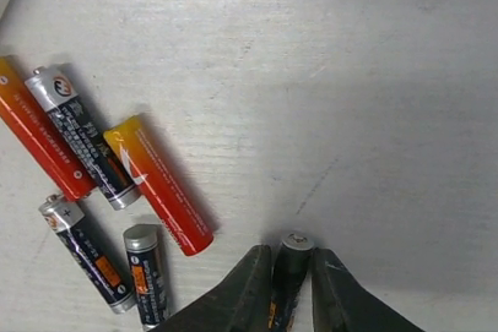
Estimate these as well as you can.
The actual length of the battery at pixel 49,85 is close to 1.7 in.
